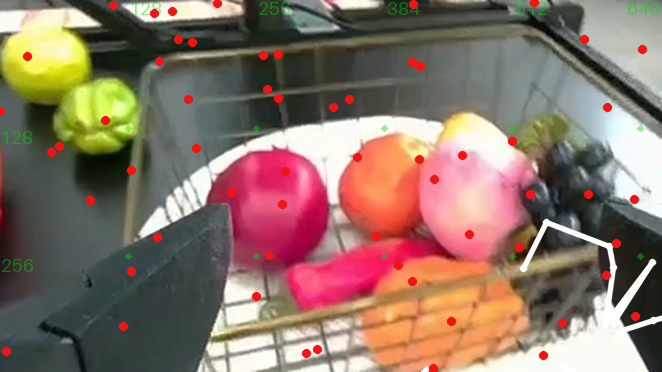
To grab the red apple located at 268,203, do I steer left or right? left
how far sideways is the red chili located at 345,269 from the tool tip left 30 mm
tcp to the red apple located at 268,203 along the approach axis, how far 189 mm
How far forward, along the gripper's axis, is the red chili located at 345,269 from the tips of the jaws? 181 mm
